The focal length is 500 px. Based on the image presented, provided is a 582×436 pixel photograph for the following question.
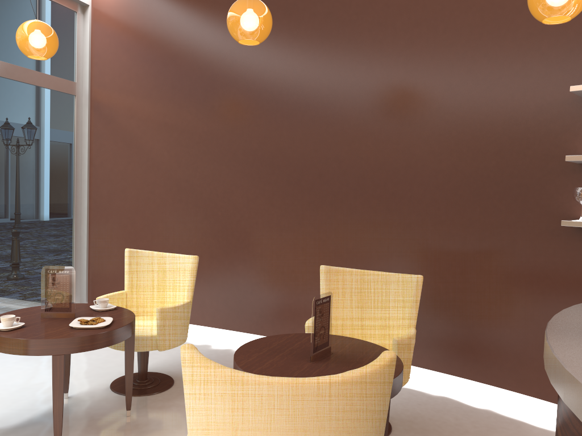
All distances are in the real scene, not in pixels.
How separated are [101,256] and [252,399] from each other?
4.62 m

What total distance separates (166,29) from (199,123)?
1.07 metres

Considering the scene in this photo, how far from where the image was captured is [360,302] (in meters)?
3.63

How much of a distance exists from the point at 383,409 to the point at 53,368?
1990 mm

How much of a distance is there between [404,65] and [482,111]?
778mm

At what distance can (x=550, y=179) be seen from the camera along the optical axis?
357 centimetres

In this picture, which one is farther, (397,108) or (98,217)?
(98,217)

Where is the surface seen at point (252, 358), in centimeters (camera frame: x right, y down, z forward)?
(-20, 72, 258)

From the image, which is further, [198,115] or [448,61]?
[198,115]

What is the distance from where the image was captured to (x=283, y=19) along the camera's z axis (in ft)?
15.6

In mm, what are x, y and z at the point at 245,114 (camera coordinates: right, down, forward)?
(-450, -1014, 4955)

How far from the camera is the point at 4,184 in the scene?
187 inches

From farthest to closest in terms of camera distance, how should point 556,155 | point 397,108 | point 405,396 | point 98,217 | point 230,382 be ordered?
point 98,217
point 397,108
point 405,396
point 556,155
point 230,382

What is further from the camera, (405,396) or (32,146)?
(32,146)

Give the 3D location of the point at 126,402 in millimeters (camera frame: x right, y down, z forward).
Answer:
(-1092, 1224, 3346)

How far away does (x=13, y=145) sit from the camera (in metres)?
4.83

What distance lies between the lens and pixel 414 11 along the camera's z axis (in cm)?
416

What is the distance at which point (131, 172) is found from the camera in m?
5.48

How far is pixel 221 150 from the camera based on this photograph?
16.6 ft

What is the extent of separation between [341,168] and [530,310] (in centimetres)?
191

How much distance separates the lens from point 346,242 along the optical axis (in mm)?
4537

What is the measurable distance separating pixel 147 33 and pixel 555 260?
4.44 meters

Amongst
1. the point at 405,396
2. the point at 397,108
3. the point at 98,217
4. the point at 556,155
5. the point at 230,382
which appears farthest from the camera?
the point at 98,217
